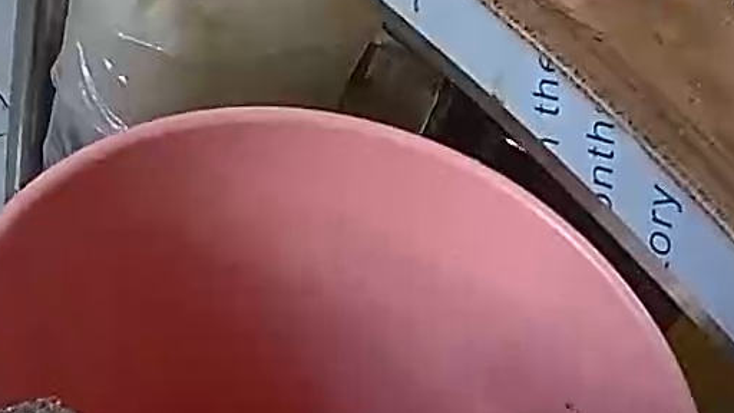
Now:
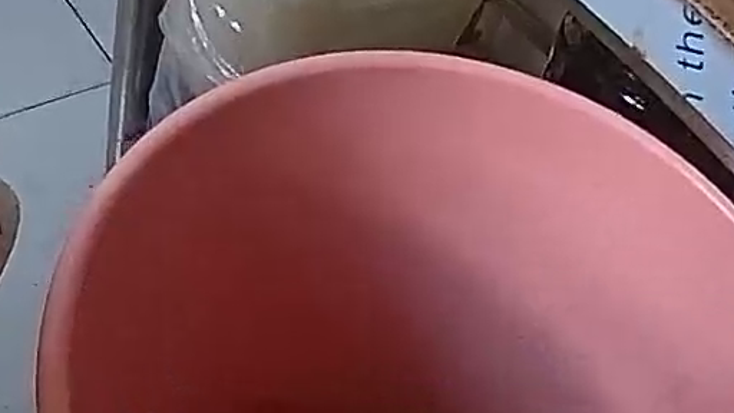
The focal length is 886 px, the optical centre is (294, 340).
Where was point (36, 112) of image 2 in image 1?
out of view
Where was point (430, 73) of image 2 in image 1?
[299, 128]
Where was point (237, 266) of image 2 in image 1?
[112, 316]
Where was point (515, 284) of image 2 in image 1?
[385, 327]
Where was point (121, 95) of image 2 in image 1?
[17, 145]
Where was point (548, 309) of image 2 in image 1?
[418, 349]
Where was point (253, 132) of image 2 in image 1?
[130, 186]
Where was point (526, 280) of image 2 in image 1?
[395, 323]
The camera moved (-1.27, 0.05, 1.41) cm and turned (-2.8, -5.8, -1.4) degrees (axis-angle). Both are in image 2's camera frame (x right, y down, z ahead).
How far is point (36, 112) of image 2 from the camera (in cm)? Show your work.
In image 1: out of view, so can't triangulate
Depth by eye ≈ 83.4 cm
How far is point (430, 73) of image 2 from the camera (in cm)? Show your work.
In image 1: (299, 128)
Lens distortion: too large to triangulate
Depth by eye ≈ 26.7 cm
